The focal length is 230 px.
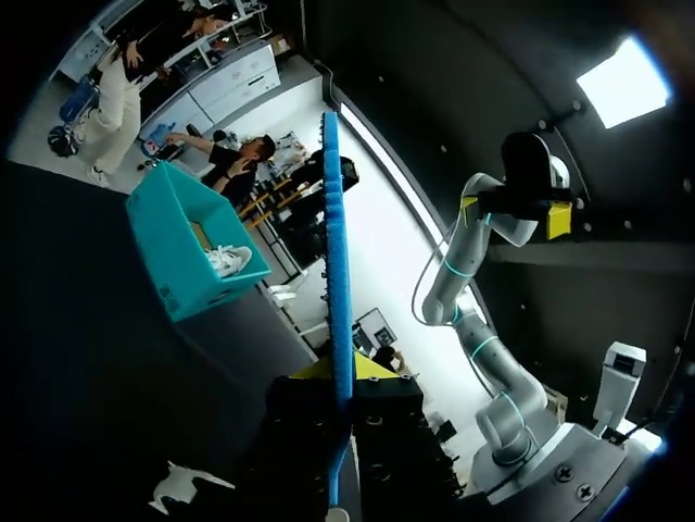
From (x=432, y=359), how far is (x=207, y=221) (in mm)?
3779

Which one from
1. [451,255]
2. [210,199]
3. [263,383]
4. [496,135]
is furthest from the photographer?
[496,135]

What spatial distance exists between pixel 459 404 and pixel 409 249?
10.582 ft

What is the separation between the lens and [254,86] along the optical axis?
2.163 meters

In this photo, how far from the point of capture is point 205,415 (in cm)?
25.8

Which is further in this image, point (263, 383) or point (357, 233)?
point (357, 233)

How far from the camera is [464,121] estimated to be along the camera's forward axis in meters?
2.131

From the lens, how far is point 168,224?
32.1 cm

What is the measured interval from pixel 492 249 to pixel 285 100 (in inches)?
146.48

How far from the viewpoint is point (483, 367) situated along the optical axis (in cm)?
49.3

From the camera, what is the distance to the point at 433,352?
343.5 centimetres

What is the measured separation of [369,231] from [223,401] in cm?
312.9

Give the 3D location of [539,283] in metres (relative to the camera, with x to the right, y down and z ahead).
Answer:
(2.741, 0.236, 2.388)

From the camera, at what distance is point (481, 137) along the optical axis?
207.2 cm

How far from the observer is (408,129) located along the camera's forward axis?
9.515 ft

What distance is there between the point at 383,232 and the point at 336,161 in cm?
333.8

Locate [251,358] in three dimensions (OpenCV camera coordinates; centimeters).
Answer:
(-24.0, 23.3, 51.7)

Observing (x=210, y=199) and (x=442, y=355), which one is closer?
(x=210, y=199)

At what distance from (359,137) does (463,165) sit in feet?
5.505

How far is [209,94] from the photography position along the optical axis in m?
1.757

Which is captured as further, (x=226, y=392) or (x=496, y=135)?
(x=496, y=135)

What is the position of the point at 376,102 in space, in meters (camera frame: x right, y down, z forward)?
(0.472, -2.526, 2.867)

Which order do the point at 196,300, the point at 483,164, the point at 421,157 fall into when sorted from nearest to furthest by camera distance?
1. the point at 196,300
2. the point at 483,164
3. the point at 421,157
